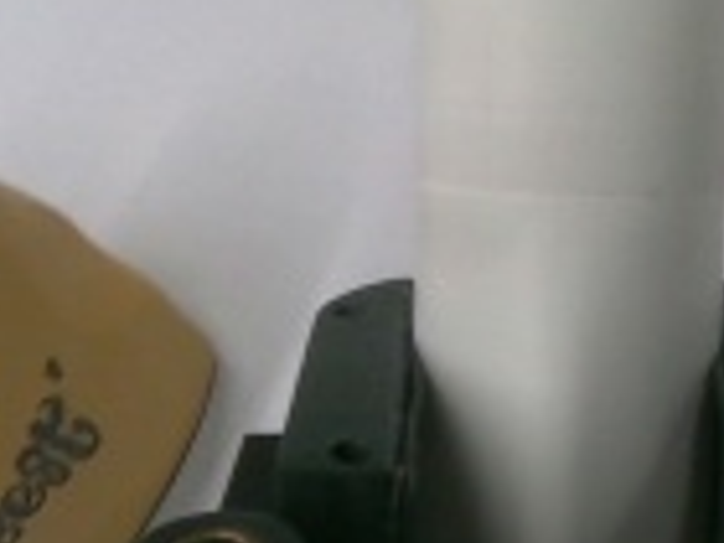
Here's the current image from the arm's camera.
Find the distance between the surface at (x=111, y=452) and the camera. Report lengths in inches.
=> 7.7
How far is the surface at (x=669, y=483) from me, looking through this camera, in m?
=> 0.085
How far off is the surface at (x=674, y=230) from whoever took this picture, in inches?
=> 3.2
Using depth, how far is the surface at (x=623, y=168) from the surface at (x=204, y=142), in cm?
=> 18.4
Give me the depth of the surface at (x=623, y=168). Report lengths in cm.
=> 7.9
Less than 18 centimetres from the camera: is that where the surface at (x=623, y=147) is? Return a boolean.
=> True
